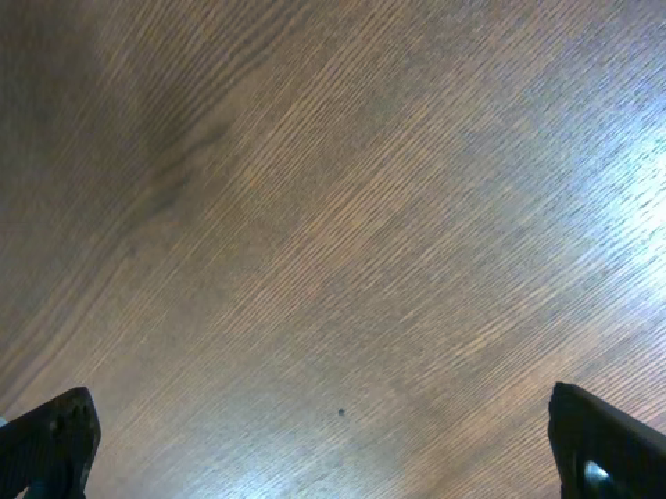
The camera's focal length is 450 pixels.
Query: i need the depth for the spot at pixel (x=507, y=301)
I need it in inches. A rough figure will do. Write numbers in words.
Result: Ten inches.
Query: Depth to the spot at pixel (x=410, y=390), please. I need it in inches. A rough figure will do. Write numbers in words.
Result: Eleven inches.
Query: does the camera sit more than 8 inches from the spot at pixel (x=212, y=162)
Result: Yep.
Query: How far from the spot at pixel (x=289, y=290) is the spot at pixel (x=410, y=390), in inches? A rough figure will do. Write numbers in words.
Result: Four inches.
